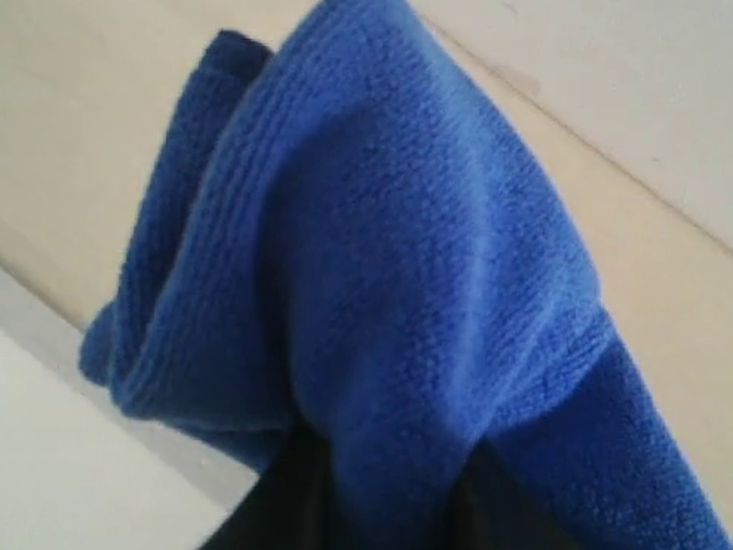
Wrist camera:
1. Find the depth of the point at (362, 538). I need it in inches. Roughly is fine.
3 in.
2. Say the depth of the point at (393, 110). I need it in inches. Roughly is fine.
4 in.
3. Tell me the distance between the camera and the point at (445, 252). I need it in inches. Roughly is fine.
4 in.
4. How far into the scene is the point at (49, 448), counting from the camera? I need it in inches. Roughly is fine.
9 in.
5. For this image, determine the depth of the point at (2, 535). I need it in inches. Roughly is fine.
9 in.
6. please estimate depth for the point at (270, 377)
I need it in inches. Roughly is fine.
4 in.
7. The point at (393, 110) to the point at (49, 448), how far? I need it in inches. Roughly is fine.
7 in.
8. Let me know the depth of the point at (349, 111). I need it in inches. Roughly is fine.
4 in.
